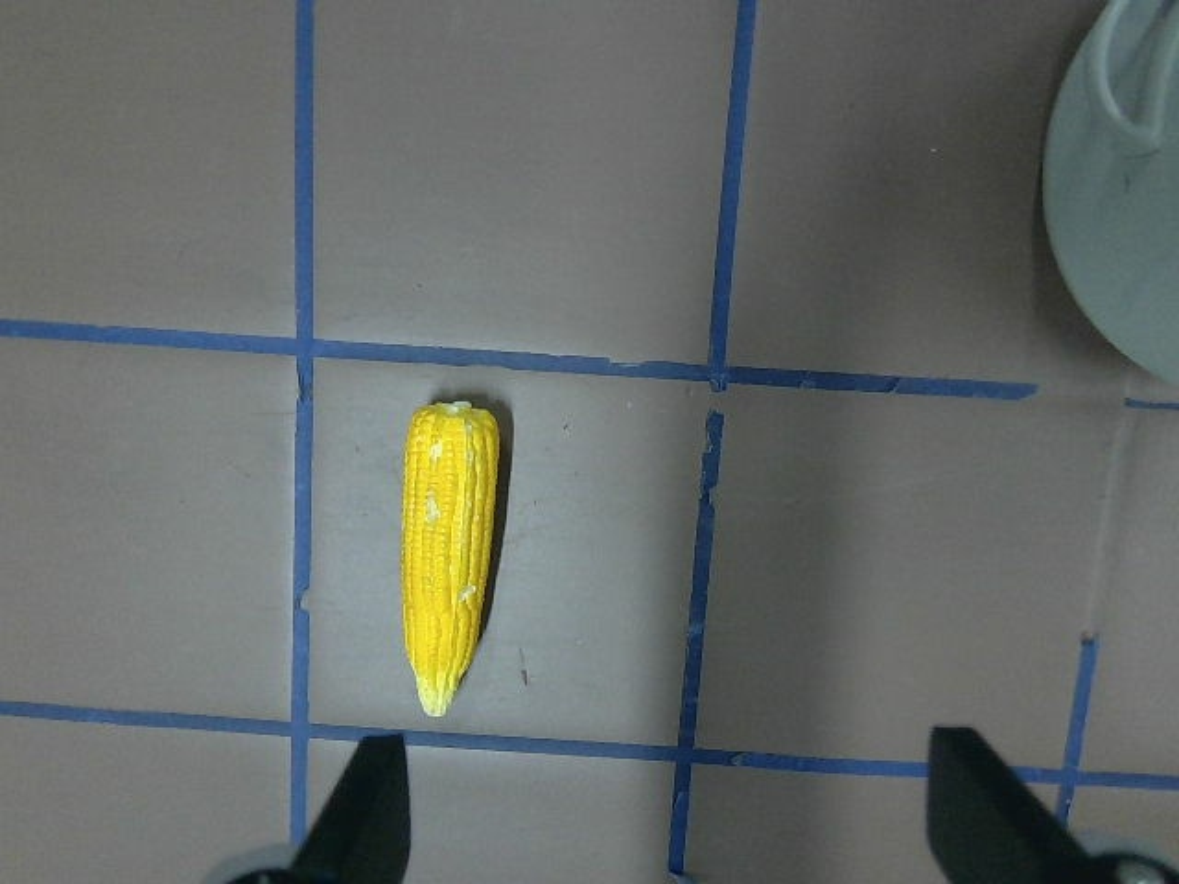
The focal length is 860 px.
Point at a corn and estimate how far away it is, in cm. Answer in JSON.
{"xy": [452, 446], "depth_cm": 43.8}
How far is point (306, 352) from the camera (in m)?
0.484
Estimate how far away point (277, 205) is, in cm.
47.0
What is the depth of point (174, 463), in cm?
49.5
